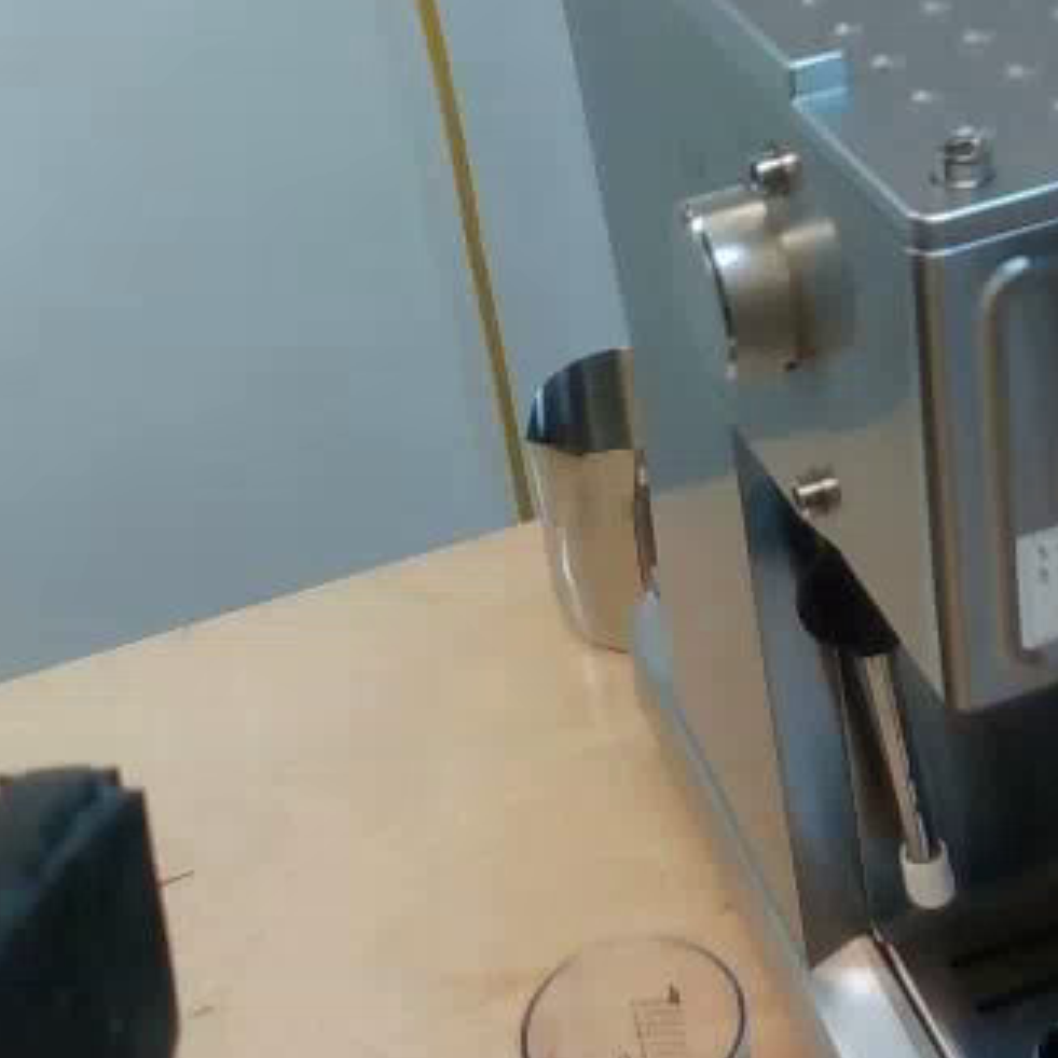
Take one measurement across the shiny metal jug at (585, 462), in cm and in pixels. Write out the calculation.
Physical size ≈ 10.9 cm
Edge pixels: (572, 361), (609, 649)
Size in the image = √((609 − 572)² + (649 − 361)²) = 290 px
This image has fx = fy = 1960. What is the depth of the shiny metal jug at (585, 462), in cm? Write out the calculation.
Depth = focal length × physical size / size in the image = 1960 × 10.9 / 290 = 73.7 cm
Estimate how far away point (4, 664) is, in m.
1.20
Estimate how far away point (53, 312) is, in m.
1.09
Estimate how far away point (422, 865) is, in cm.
66.0
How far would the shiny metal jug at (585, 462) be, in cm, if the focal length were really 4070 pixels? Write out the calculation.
Depth = focal length × physical size / size in the image = 4070 × 10.9 / 290 = 153.0 cm
